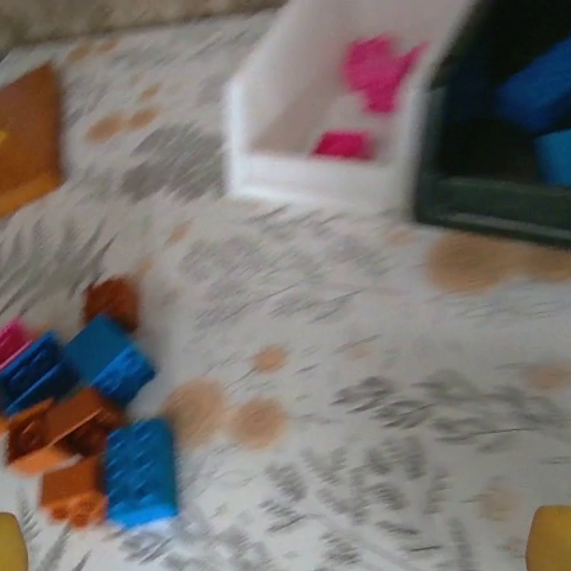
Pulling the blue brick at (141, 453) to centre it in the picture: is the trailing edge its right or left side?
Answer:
left
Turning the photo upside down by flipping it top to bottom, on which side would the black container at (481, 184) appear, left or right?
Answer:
right
